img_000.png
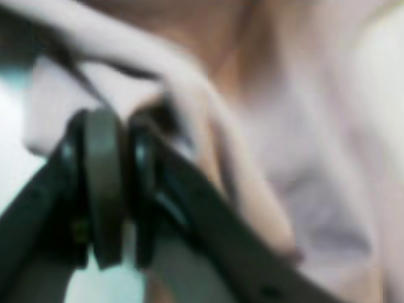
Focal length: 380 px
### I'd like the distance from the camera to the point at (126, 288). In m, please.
0.153 m

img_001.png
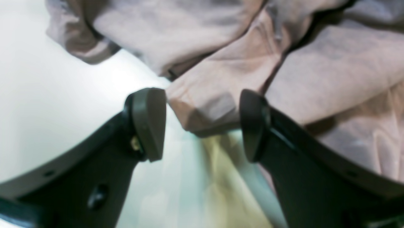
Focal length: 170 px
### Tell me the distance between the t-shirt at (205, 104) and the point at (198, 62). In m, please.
0.044 m

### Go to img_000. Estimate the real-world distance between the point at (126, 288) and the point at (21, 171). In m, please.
0.068 m

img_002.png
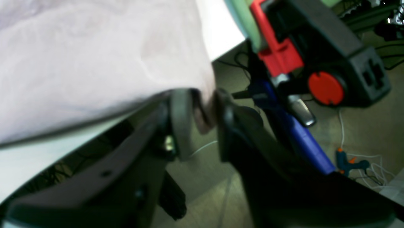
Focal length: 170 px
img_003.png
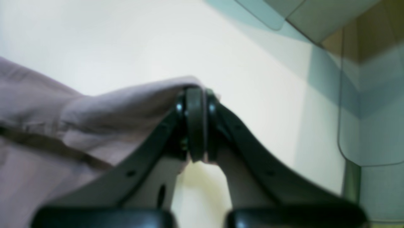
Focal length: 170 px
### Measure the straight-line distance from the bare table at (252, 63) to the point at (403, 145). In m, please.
0.309 m

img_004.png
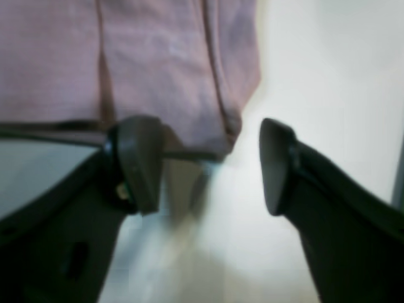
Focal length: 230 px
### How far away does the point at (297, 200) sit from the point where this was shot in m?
0.080 m

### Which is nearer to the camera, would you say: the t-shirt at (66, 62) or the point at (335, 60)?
the t-shirt at (66, 62)

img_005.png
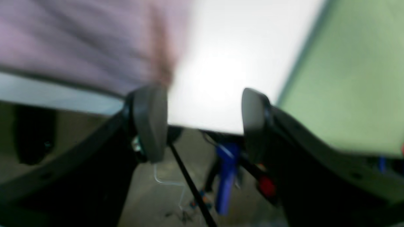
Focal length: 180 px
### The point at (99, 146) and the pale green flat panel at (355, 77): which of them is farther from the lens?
the pale green flat panel at (355, 77)

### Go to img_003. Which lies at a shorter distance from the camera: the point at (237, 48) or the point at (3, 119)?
the point at (3, 119)

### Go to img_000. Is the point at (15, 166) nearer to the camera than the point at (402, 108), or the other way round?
the point at (15, 166)

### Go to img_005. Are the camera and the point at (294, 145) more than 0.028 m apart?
yes

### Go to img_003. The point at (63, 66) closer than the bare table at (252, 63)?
yes

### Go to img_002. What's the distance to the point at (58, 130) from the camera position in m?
0.113 m

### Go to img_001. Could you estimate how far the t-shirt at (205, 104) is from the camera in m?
0.130 m

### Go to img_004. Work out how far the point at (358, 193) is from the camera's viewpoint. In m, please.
0.061 m

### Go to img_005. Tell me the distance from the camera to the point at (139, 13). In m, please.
0.127 m

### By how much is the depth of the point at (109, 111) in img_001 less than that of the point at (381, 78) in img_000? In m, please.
0.041 m

